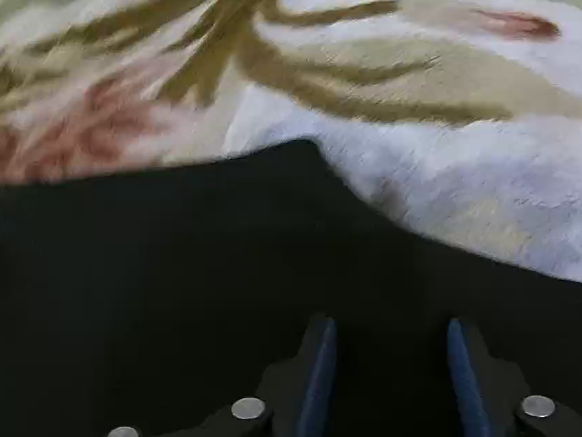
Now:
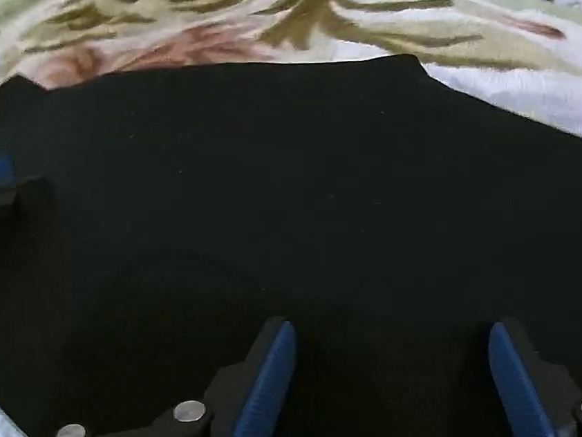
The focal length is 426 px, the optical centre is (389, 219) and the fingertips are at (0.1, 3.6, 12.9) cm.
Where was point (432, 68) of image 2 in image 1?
[357, 128]
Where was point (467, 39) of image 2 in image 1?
[410, 69]
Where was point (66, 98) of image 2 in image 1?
out of view
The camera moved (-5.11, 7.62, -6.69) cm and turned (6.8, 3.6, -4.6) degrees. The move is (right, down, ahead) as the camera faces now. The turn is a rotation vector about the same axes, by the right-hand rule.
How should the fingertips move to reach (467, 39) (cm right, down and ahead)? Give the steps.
Match in image 1: (410, 69)
Lens distortion: too large to triangulate
Depth by eye ~ 27.3 cm
Right of the camera ~ 5.4 cm
Down from the camera ~ -12.5 cm
From the fingertips = (right, down, depth) - fingertips = (5.4, -12.5, 27.3) - (0.1, 3.6, 12.9) = (5.3, -16.1, 14.4) cm
Between the fingers? no
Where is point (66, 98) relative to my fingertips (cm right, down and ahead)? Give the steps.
Match in image 1: out of view, so can't triangulate
Depth by eye ~ 21.7 cm
Right of the camera ~ -21.8 cm
Down from the camera ~ -8.2 cm
From the fingertips = (right, down, depth) - fingertips = (-21.8, -8.2, 21.7) - (0.1, 3.6, 12.9) = (-21.9, -11.8, 8.8) cm
Between the fingers? no
